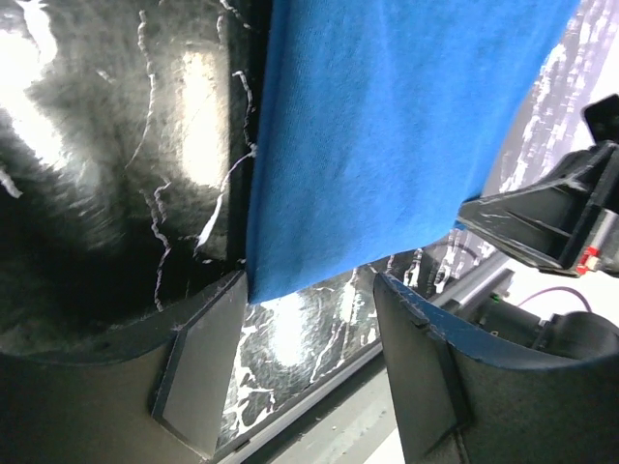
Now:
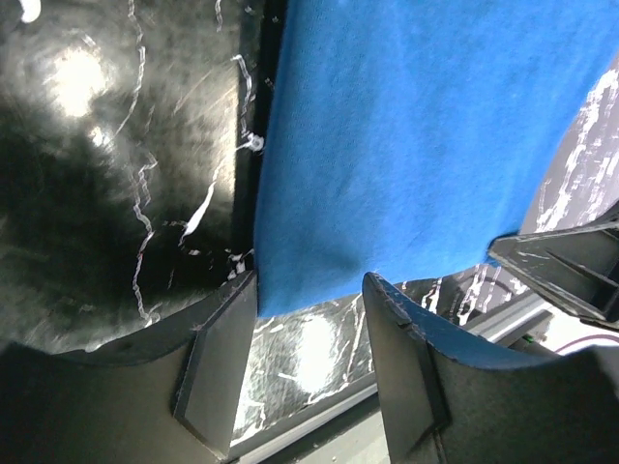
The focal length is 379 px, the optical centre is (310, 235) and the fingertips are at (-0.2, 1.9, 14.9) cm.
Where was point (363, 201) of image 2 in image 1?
[357, 182]
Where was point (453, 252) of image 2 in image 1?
[432, 223]
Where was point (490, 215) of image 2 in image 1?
[462, 184]
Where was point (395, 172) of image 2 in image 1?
[384, 151]
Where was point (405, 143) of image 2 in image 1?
[391, 122]
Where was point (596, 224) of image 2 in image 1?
[547, 182]
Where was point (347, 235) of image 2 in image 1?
[343, 216]
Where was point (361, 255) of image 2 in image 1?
[355, 234]
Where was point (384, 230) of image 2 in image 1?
[376, 208]
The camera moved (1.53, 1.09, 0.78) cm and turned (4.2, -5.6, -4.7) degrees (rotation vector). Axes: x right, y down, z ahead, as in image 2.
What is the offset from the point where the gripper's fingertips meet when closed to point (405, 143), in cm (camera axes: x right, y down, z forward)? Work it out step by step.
Same point in image 1: (391, 122)
Lens distortion: small
Corrected for the turn = (391, 122) rotated by (-4.2, 5.6, 4.7) degrees = (437, 158)
Shift in x = 437 − 405 = 32 px
Pixels from centre = 437 − 310 = 127 px
Depth = (focal length × move right − pixels from centre × move ahead) / shift = (379 × 1.53 − 127 × 0.78) / 32 = (579.87 − 99.06) / 32 = 480.81 / 32 = 15.0 cm
Right of the camera = (x − centre x) × depth / focal length = (405 − 310) × 15.0 / 379 = 3.8 cm
Down from the camera = (y − centre y) × depth / focal length = (143 − 235) × 15.0 / 379 = -3.6 cm
Offset = (right, down, depth) − fingertips = (3.8, -3.6, 15.0) − (-0.2, 1.9, 14.9) = (4.0, -5.5, 0.1) cm
Would the fingertips close on that exact spot? no
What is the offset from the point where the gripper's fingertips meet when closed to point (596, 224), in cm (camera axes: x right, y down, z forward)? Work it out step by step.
Same point in image 1: (547, 182)
Lens distortion: too large to triangulate
Estimated depth ≈ 27.9 cm
Right of the camera ≈ 21.4 cm
Down from the camera ≈ -0.8 cm
Offset = (right, down, depth) − fingertips = (21.4, -0.8, 27.9) − (-0.2, 1.9, 14.9) = (21.6, -2.7, 13.0) cm
Would the fingertips close on that exact spot? no
